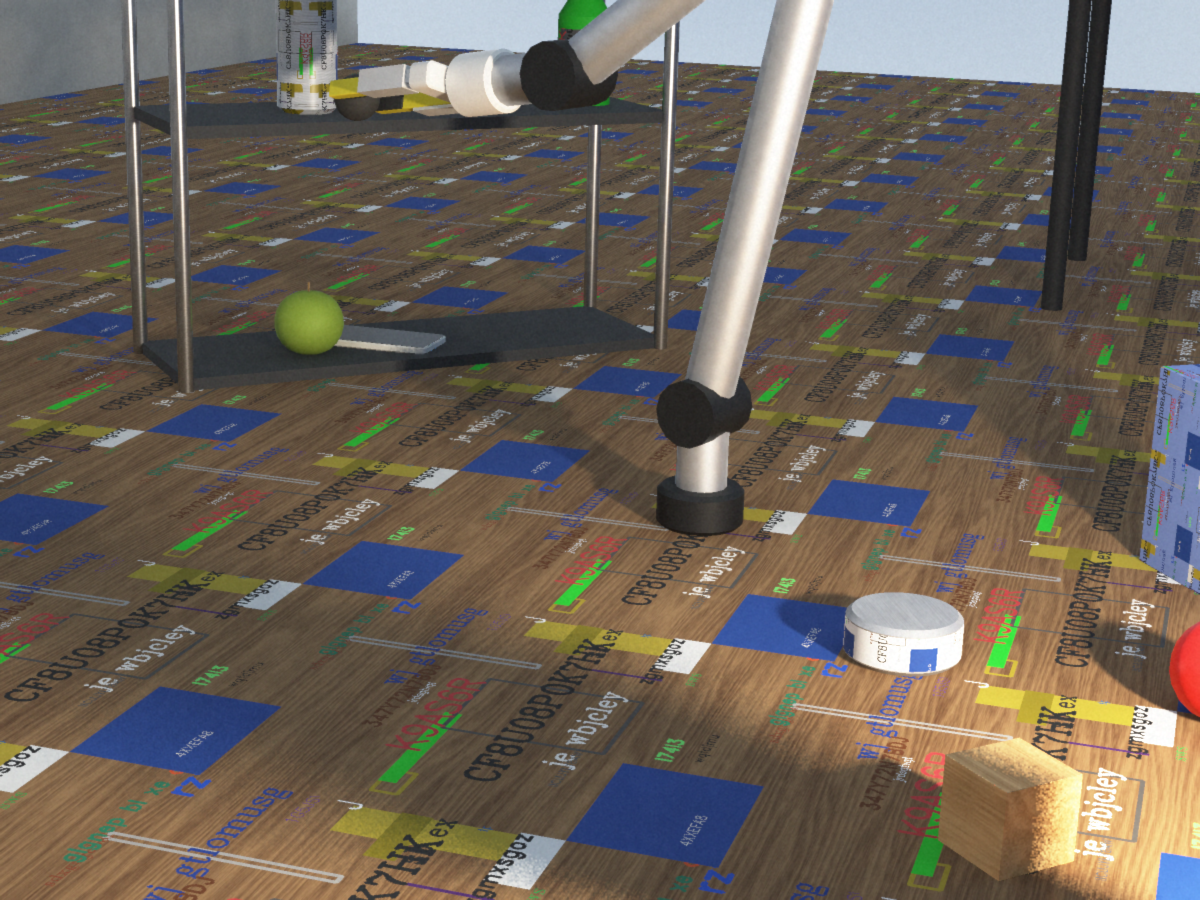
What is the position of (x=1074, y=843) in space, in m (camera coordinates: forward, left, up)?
(1.157, -0.274, -0.227)

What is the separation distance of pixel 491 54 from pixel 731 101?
323.5 cm

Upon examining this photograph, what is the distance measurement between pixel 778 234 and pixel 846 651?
1.751 metres

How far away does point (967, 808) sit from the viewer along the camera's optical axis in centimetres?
115.2

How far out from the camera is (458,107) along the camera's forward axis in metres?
1.752

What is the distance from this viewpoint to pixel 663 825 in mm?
1189

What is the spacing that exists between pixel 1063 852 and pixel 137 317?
1404mm

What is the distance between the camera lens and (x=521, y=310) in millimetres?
2543

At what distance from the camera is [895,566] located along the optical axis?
64.78 inches

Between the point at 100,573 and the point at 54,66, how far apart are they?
3289 millimetres

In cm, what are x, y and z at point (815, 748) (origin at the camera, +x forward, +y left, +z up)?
(130.0, -14.0, -19.4)

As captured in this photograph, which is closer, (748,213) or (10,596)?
(10,596)

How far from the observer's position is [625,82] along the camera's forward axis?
5.247 m

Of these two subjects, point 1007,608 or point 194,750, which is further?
point 1007,608

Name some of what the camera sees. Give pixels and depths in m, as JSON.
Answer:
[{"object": "can", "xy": [903, 634], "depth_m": 1.410}]

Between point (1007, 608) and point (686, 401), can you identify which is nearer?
point (1007, 608)

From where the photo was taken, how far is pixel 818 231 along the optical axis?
3.164 metres

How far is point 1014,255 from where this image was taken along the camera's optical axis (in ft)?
9.885
